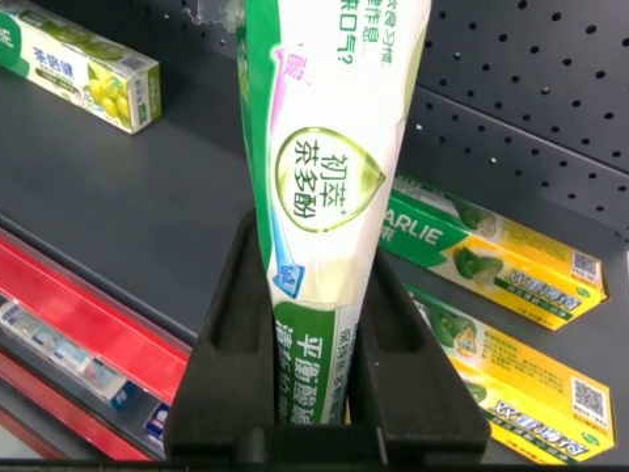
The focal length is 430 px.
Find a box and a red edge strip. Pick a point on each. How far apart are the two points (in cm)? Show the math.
Box: pixel (540, 277), depth ~ 27.9 cm
Red edge strip: pixel (106, 328), depth ~ 26.7 cm
Gap in the image plane ~ 28.1 cm
Depth gap = 27.9 - 26.7 = 1.2 cm
Straight-line distance = sqrt(gap in the image plane**2 + depth gap**2) = sqrt(28.1**2 + 1.2**2) = 28.1 cm
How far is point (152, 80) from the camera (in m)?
0.350
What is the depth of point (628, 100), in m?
0.320
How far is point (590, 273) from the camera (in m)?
0.274
